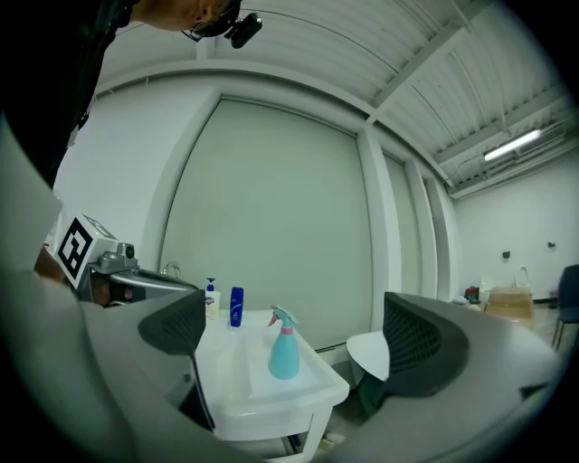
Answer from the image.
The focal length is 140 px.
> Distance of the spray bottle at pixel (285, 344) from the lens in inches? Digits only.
11.0
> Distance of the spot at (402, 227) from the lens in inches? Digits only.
51.7
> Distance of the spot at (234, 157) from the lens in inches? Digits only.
34.8
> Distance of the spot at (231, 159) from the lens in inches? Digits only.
34.3
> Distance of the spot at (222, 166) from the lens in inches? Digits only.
33.1
